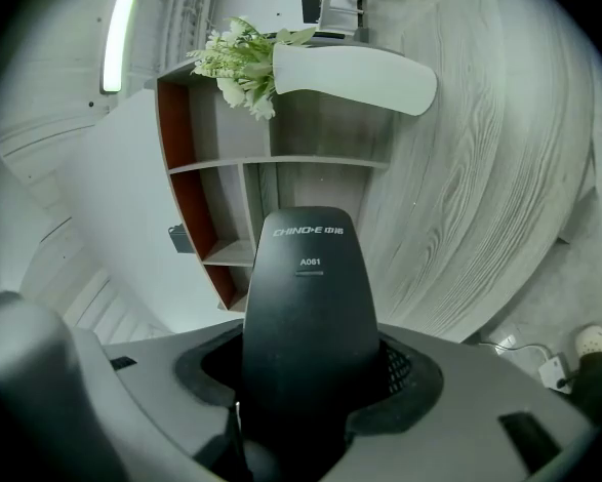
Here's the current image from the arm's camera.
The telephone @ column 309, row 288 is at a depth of eight centimetres.
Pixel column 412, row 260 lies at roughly twenty-three centimetres from the camera.
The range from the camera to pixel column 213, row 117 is thirty-five centimetres.
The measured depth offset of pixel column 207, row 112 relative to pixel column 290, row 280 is twenty-five centimetres.
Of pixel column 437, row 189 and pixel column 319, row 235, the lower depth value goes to pixel column 319, row 235.
